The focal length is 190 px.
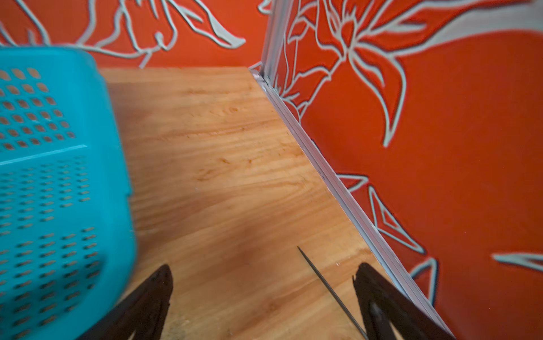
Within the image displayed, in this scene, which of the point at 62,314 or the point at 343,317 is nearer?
the point at 62,314

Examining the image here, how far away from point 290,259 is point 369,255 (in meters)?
0.108

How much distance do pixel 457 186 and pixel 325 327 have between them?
0.215m

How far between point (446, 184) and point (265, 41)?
0.458 m

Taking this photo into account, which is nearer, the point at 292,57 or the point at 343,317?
the point at 343,317

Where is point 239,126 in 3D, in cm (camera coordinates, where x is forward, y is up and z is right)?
(34.2, 6.2, -4.5)

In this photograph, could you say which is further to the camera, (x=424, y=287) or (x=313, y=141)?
(x=313, y=141)

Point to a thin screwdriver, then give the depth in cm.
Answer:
(332, 292), 20.8 cm

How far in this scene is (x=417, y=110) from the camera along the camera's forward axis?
0.813ft

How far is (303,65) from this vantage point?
422 millimetres

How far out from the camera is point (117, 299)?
9.3 cm

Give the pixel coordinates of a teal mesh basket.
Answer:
(44,147)

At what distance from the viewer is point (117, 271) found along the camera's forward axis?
98mm

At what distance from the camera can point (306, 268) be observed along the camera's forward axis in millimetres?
220

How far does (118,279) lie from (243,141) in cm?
24.7

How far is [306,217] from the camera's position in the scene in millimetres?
260

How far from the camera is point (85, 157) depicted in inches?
9.56

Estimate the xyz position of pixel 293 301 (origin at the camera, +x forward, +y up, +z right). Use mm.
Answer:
(197, -134, 29)

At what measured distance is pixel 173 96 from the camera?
0.354 metres
